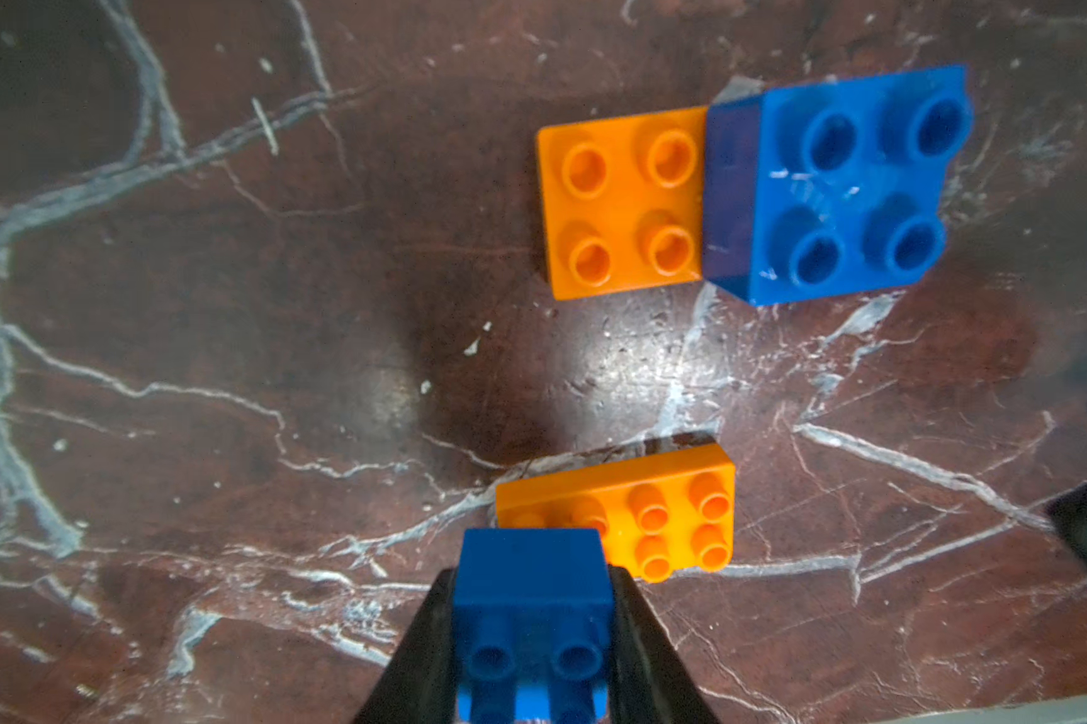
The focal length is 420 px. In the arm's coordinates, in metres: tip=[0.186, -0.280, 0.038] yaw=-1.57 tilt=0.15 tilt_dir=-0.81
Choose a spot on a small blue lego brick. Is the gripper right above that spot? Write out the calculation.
Small blue lego brick: pixel (532, 623)
Where the gripper would land: (529, 584)
Gap right in the picture ~ -0.001 m
Gap up in the picture ~ 0.006 m (as if seen from straight overhead; perspective puts the point's pixel below the landing spot)
Picture right, in the arm's axes = (cos(yaw), sin(yaw)) = (cos(-1.57), sin(-1.57)) = (0.001, -1.000)
Picture up, in the arm's axes = (-sin(yaw), cos(yaw)) = (1.000, 0.001)
Move = gap right * picture right + gap up * picture up = -0.001 * (0.001, -1.000) + 0.006 * (1.000, 0.001) = (0.006, 0.001) m
Target = tip + move = (0.186, -0.280) + (0.006, 0.001) = (0.192, -0.279) m
Length of the move = sqrt(0.006**2 + 0.001**2) = 0.006 m
Lined up (within 0.02 m)? 0.006 < 0.02, so yes
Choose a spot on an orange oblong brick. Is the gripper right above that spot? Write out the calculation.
Orange oblong brick: pixel (653, 512)
Where the gripper would land: (529, 584)
Gap right in the picture ~ 0.034 m
Gap up in the picture ~ 0.004 m
Picture right, in the arm's axes = (cos(yaw), sin(yaw)) = (cos(-1.57), sin(-1.57)) = (0.001, -1.000)
Picture up, in the arm's axes = (-sin(yaw), cos(yaw)) = (1.000, 0.001)
Move = gap right * picture right + gap up * picture up = 0.034 * (0.001, -1.000) + 0.004 * (1.000, 0.001) = (0.004, -0.034) m
Target = tip + move = (0.186, -0.280) + (0.004, -0.034) = (0.190, -0.314) m
Length of the move = sqrt(0.004**2 + (-0.034)**2) = 0.034 m
Lined up (within 0.02 m)? 0.034 >= 0.02, so no
